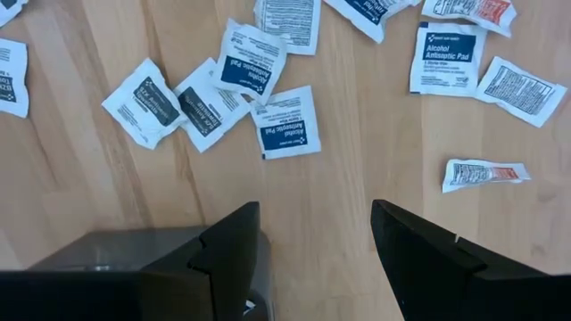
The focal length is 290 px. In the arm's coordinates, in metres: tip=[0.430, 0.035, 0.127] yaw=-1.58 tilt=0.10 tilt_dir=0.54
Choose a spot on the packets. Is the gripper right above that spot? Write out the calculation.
Packets: at (287, 124)
Spot straight below the gripper: (307, 146)
Error right in the picture ≈ -0.015 m
Error up in the picture ≈ 0.017 m
Picture right, in the arm's axes = (cos(yaw), sin(yaw)) = (cos(-1.58), sin(-1.58)) = (-0.009, -1.000)
Picture up, in the arm's axes = (-sin(yaw), cos(yaw)) = (1.000, -0.009)
Move = error right × picture right + error up × picture up = -0.015 × (-0.009, -1.000) + 0.017 × (1.000, -0.009) = (0.017, 0.015) m
Goal = tip + move = (0.430, 0.035) + (0.017, 0.015) = (0.447, 0.050) m
Distance to move = √(0.017² + 0.015²) = 0.023 m
Lined up (within 0.02 m)? 0.023 ≥ 0.02, so no
